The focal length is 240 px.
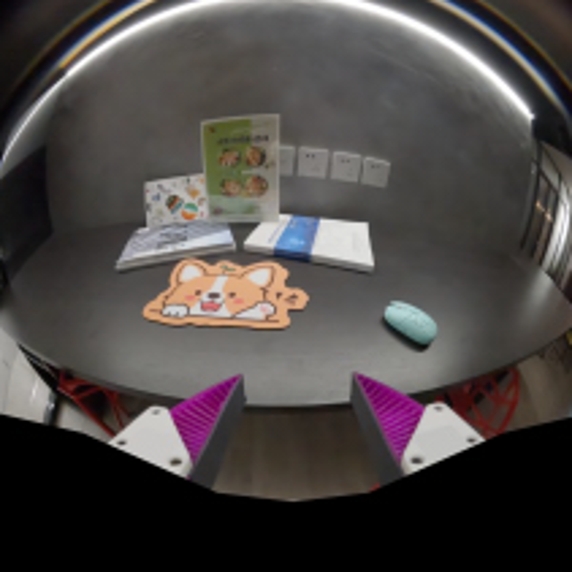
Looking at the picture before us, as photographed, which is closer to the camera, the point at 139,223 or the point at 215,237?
the point at 215,237

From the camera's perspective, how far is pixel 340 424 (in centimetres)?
112.5

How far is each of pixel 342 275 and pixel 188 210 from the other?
0.506m

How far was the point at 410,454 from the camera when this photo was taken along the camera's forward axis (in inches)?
2.35

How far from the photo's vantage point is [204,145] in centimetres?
53.1

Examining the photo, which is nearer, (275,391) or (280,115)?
(275,391)

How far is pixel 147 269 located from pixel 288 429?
1.067m

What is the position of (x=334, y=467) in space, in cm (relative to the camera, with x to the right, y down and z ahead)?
(23.7, 91.5, 90.8)

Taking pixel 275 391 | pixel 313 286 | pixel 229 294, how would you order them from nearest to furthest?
1. pixel 275 391
2. pixel 229 294
3. pixel 313 286

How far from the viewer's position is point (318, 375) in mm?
291

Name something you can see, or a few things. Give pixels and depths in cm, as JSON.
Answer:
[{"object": "corgi-shaped mouse mat", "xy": [226, 294], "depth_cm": 41.0}, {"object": "dark round table", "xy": [315, 359], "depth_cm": 31.2}, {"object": "small card", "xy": [177, 199], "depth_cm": 64.5}, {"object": "small teal mouse", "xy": [410, 323], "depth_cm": 34.1}, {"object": "tall green leaflet", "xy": [239, 164], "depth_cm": 57.0}, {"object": "booklet", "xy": [172, 245], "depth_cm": 53.3}]

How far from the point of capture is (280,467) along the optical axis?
0.907 metres

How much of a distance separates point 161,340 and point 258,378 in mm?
161

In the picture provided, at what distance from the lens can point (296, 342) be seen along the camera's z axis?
33.6 cm

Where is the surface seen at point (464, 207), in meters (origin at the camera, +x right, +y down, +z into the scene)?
(0.709, -0.316, 0.700)

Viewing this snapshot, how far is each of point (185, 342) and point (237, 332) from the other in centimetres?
8.0

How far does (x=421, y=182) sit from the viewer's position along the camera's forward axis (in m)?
0.664

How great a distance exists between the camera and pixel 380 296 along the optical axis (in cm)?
43.9
